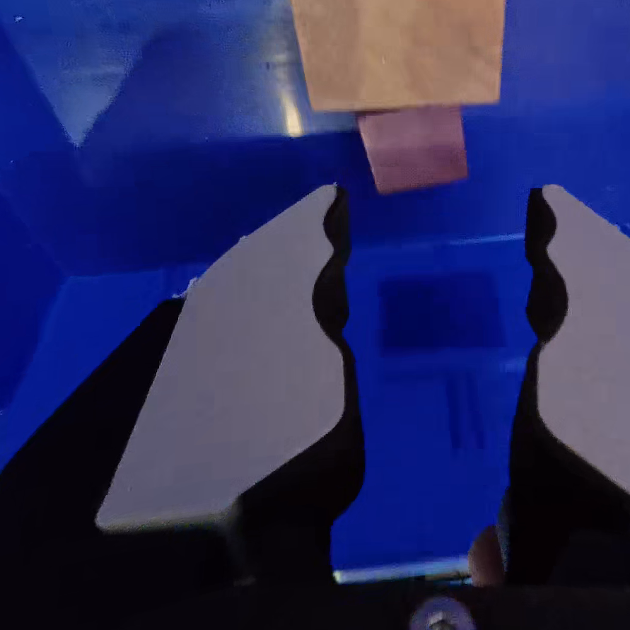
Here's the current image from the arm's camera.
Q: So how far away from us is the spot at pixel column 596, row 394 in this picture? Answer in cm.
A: 7.1 centimetres.
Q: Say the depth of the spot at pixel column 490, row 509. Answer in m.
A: 0.152 metres.
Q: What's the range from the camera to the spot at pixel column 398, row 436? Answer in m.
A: 0.167 metres.
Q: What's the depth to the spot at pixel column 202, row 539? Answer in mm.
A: 68 millimetres.
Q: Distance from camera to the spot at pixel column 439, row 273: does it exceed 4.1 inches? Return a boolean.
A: True
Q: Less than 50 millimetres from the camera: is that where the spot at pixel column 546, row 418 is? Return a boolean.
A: False
